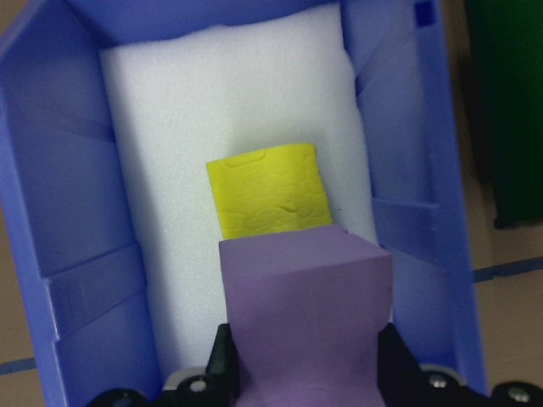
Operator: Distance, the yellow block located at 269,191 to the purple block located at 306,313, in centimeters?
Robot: about 9.3 centimeters
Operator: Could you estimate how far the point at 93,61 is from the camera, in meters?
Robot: about 0.261 meters
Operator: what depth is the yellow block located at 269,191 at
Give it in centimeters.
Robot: about 21.5 centimeters
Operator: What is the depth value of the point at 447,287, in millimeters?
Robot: about 173 millimeters
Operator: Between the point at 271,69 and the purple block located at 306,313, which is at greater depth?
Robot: the point at 271,69
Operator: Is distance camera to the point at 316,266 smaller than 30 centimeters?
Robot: yes
